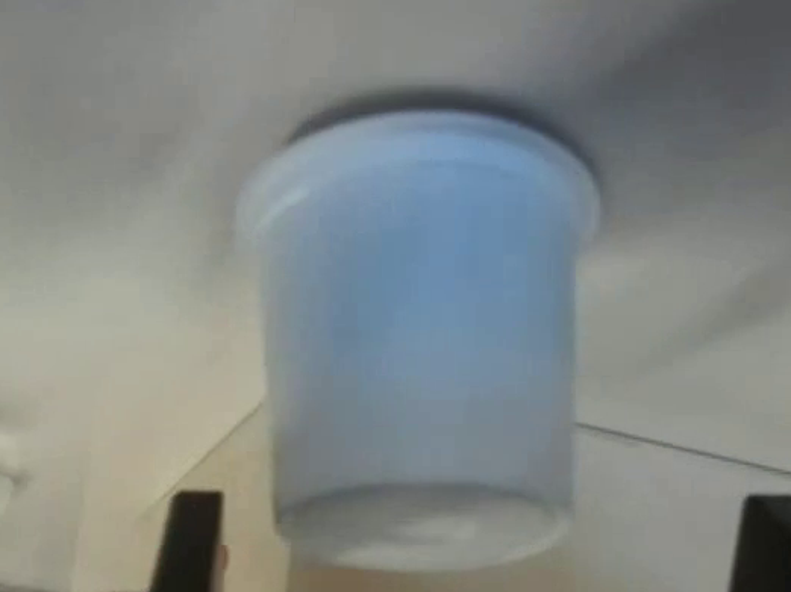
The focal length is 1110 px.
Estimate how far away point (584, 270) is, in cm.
17.4
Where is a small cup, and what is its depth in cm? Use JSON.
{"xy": [418, 336], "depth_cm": 13.6}
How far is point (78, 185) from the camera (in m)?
0.164
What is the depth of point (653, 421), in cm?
23.3
